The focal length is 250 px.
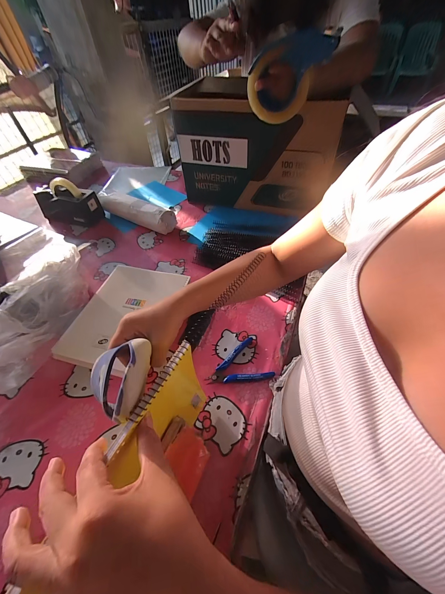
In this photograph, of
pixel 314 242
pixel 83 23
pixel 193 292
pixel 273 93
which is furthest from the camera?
pixel 83 23

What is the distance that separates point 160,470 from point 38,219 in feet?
3.20

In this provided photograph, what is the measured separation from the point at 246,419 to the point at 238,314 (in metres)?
0.22

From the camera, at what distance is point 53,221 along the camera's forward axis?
83.9 cm

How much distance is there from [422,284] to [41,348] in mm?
593

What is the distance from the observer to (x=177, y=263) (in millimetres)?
672

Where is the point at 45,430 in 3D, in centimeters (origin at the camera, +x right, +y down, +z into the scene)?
(-30.3, 22.8, 42.0)

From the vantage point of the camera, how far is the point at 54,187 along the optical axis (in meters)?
0.78

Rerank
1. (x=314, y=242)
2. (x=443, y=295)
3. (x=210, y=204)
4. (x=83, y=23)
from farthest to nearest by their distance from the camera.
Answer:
(x=83, y=23), (x=210, y=204), (x=314, y=242), (x=443, y=295)

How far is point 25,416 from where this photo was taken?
435 millimetres

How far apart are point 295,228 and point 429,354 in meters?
0.24

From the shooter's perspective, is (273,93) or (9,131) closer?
(273,93)

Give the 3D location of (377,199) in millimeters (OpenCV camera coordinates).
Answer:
(130, -82, 205)

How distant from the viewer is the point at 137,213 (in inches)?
30.30

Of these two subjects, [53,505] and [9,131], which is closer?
[53,505]

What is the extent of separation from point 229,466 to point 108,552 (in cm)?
25.6

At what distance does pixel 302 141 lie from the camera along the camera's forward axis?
61.5cm

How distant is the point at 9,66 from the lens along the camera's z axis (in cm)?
155.9

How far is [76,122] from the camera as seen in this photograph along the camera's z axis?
207.9 cm

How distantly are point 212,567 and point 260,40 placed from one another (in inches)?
45.38

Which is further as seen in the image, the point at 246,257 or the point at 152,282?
the point at 152,282

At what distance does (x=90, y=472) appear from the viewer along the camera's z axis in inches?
7.03

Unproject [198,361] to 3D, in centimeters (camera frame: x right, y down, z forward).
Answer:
(-4.7, 12.6, 47.9)
